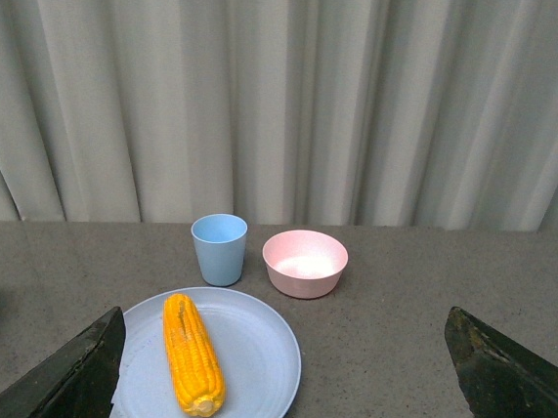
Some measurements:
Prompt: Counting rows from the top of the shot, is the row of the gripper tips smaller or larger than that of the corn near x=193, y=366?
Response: The row number is smaller for the gripper tips.

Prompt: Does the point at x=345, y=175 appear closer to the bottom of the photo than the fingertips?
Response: No.

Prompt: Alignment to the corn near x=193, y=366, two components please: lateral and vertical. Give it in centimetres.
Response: Jog 5.8 cm to the left and 23.0 cm down.

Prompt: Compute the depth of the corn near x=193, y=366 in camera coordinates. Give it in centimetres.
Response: 37.1 cm or so.

